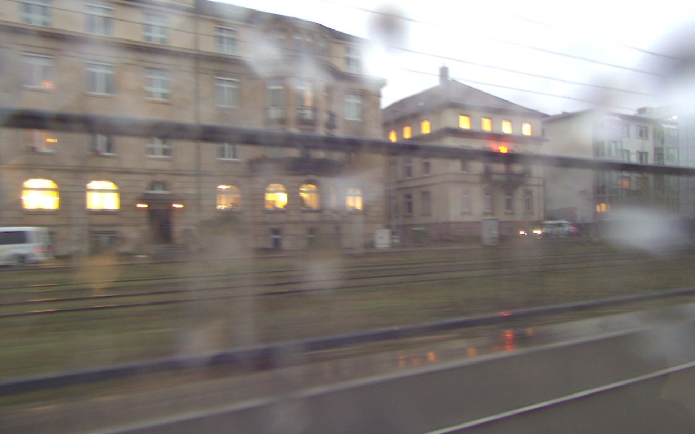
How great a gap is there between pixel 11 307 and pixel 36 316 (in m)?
1.17

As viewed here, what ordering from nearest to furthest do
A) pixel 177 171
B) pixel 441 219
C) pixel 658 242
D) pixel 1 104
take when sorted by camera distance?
pixel 658 242 < pixel 1 104 < pixel 177 171 < pixel 441 219

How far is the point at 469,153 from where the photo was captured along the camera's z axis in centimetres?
4994

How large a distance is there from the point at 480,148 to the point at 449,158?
4.10 m

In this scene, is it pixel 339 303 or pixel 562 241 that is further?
pixel 339 303

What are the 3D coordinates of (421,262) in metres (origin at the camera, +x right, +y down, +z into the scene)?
(1.95, 1.16, 13.70)

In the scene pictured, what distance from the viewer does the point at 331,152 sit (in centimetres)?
4155

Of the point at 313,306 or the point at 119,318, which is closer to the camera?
the point at 119,318

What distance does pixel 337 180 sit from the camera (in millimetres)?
41246

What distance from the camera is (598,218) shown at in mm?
3333

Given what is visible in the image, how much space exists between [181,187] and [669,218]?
35.2m

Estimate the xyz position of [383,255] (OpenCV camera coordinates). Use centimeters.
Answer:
(115, 123, 1693)

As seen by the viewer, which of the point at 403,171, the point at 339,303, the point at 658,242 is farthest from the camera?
the point at 403,171

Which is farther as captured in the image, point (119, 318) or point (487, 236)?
point (487, 236)

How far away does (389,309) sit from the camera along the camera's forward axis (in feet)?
18.3

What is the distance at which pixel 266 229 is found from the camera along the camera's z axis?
2.15m

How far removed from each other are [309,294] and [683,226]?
15.2ft

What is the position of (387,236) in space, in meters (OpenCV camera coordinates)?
(3.09, 1.51, 40.20)

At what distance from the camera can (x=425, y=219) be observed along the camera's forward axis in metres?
51.3

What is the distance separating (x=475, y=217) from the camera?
165ft

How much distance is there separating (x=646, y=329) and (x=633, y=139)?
69.6 metres

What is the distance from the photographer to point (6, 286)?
9397 mm

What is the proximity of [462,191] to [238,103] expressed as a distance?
157ft
